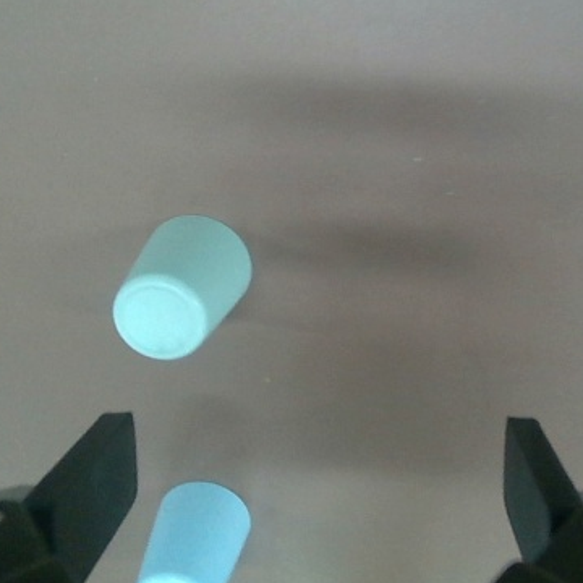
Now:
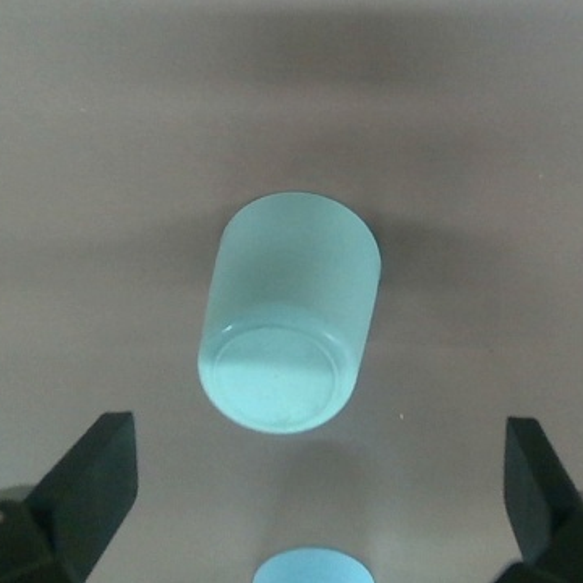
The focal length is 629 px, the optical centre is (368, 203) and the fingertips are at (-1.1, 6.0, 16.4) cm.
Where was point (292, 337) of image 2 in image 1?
[170, 295]
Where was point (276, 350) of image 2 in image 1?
[160, 302]
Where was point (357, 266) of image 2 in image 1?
[229, 266]
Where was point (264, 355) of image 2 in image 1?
[153, 304]
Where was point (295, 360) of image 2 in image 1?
[171, 310]
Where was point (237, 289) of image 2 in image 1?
[151, 264]
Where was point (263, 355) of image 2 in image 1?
[152, 303]
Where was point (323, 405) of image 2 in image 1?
[185, 342]
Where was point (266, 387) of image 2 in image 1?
[152, 324]
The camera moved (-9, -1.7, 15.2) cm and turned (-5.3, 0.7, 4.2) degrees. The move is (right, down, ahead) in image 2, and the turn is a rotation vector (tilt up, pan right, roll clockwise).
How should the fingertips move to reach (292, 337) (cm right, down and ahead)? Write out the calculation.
In image 1: (170, 295)
Lens distortion: small
Corrected for the turn = (170, 295) rotated by (5.3, -0.7, -4.2) degrees = (169, 251)
Shift in x = 169 - 292 = -123 px
Pixels from centre = 169 - 368 = -199 px
Depth = (focal length × move right - pixels from centre × move ahead) / shift = (629 × (-9) - (-199) × 15.2) / (-123) = (-5661 - (-3024.8)) / (-123) = -2636.2 / (-123) = 21.4 cm
Right of the camera = (x - centre x) × depth / focal length = (292 - 368) × 21.4 / 629 = -2.6 cm
Down from the camera = (y - centre y) × depth / focal length = (337 - 203) × 21.4 / 629 = 4.6 cm
Offset = (right, down, depth) - fingertips = (-2.6, 4.6, 21.4) - (-1.1, 6.0, 16.4) = (-1.5, -1.4, 5.0) cm
Between the fingers? no
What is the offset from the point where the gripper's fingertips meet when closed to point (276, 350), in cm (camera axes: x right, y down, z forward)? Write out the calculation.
In image 1: (160, 302)
Lens distortion: small
Corrected for the turn = (160, 302) rotated by (5.3, -0.7, -4.2) degrees = (159, 258)
Shift in x = 159 - 276 = -117 px
Pixels from centre = 159 - 368 = -209 px
Depth = (focal length × move right - pixels from centre × move ahead) / shift = (629 × (-9) - (-209) × 15.2) / (-117) = (-5661 - (-3176.8)) / (-117) = -2484.2 / (-117) = 21.2 cm
Right of the camera = (x - centre x) × depth / focal length = (276 - 368) × 21.2 / 629 = -3.1 cm
Down from the camera = (y - centre y) × depth / focal length = (350 - 203) × 21.2 / 629 = 5.0 cm
Offset = (right, down, depth) - fingertips = (-3.1, 5.0, 21.2) - (-1.1, 6.0, 16.4) = (-2.0, -1.0, 4.8) cm
Between the fingers? no
